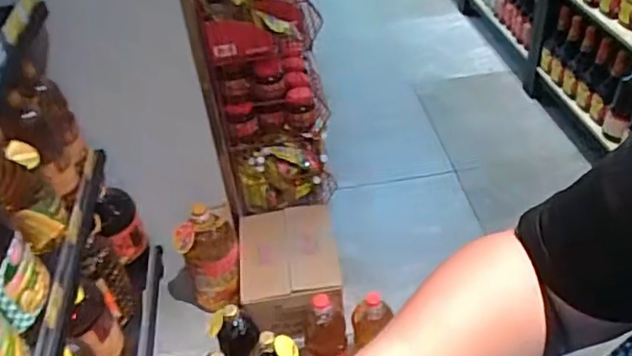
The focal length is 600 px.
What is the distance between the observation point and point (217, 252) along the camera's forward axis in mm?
1652

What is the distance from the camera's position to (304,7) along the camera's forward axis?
156.4 cm

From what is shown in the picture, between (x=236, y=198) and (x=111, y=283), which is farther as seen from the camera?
(x=236, y=198)

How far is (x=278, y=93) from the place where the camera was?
1.566 meters

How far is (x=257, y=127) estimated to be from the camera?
1.646 m

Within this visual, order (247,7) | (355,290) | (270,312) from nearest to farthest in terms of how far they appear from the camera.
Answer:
1. (247,7)
2. (270,312)
3. (355,290)

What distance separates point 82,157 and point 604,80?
176.5cm

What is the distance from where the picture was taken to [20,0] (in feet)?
4.226

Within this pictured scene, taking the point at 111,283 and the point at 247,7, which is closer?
the point at 247,7

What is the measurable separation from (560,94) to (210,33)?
1.440 metres

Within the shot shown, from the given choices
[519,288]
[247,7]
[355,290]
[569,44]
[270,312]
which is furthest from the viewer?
[569,44]

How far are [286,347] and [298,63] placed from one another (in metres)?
0.773

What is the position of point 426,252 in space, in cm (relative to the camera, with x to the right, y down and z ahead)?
(34.8, 23.4, 187.1)

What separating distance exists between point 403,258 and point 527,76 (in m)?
1.270

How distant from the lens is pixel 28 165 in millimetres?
1164

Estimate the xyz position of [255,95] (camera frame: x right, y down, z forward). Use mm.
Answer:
(-160, -216, 1565)

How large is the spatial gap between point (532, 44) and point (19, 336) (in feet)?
7.696

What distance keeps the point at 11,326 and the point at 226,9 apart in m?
0.827

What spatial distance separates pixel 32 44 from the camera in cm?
137.5

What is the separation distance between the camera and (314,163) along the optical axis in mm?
1802

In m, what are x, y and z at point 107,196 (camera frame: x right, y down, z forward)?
(-0.536, 0.048, 1.530)

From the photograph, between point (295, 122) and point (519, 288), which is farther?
point (295, 122)

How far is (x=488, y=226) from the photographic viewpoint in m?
2.037
